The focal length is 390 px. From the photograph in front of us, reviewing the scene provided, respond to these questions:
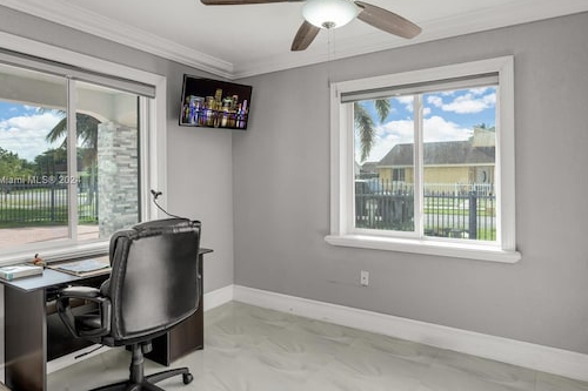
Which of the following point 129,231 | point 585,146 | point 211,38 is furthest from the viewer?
point 211,38

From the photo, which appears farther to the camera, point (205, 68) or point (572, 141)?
point (205, 68)

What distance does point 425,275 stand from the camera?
3.02 m

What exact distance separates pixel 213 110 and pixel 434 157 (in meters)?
2.01

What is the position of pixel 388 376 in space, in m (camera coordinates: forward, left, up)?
(2.56, -0.62, -1.18)

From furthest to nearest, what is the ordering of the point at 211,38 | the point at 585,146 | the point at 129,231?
the point at 211,38 → the point at 585,146 → the point at 129,231

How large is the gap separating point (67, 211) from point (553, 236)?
338 centimetres

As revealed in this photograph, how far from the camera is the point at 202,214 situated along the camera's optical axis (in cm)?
381

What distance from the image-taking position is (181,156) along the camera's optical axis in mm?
3602

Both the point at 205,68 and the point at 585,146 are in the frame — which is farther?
the point at 205,68

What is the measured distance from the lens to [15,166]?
261 centimetres

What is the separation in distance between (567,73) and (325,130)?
6.03 feet

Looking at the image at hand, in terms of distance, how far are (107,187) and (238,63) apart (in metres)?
1.73

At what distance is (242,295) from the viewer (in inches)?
160

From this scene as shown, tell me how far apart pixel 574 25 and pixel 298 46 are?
1.76 meters

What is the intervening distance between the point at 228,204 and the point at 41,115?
184 centimetres

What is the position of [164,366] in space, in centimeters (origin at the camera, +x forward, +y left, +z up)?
(277, 90, -119)

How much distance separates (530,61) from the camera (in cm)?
254

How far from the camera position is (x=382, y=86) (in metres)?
3.16

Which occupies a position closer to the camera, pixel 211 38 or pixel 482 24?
pixel 482 24

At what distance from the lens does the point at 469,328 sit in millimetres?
2847

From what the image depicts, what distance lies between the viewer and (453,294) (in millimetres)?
2904

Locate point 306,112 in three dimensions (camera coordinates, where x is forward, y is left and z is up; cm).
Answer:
(359, -12, 78)
